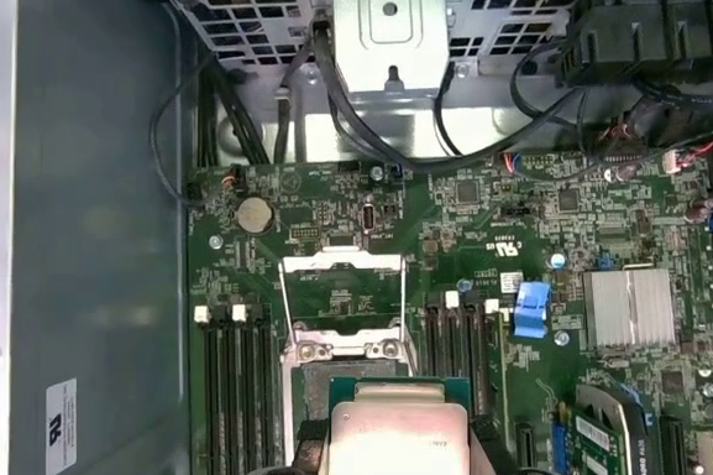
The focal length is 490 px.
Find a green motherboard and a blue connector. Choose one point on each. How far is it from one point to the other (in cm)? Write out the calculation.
Green motherboard: pixel (438, 251), depth ≈ 28.1 cm
Blue connector: pixel (534, 292), depth ≈ 27.2 cm
Difference in the image plane ≈ 5.7 cm
Depth difference = 28.1 − 27.2 = 0.9 cm
Distance = √(difference in the image plane² + depth difference²) = √(5.7² + 0.9²) = 5.8 cm
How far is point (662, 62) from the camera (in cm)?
21.6
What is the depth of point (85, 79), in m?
0.191
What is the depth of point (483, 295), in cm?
27.8
